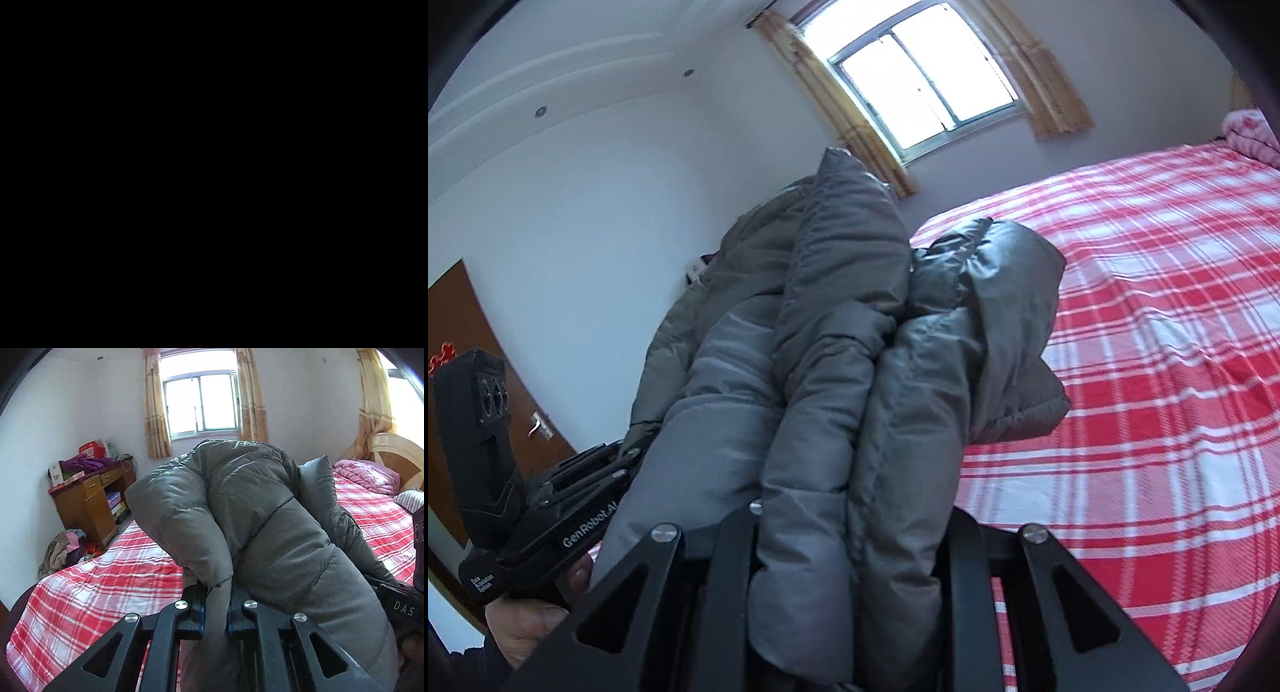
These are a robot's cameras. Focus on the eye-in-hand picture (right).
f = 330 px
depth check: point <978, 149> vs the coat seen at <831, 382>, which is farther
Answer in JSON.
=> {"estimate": "point <978, 149>"}
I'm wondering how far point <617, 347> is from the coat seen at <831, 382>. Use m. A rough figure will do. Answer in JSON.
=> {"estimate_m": 1.9}
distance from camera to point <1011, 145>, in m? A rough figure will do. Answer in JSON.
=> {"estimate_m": 1.4}
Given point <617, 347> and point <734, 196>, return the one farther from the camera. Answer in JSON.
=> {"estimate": "point <734, 196>"}
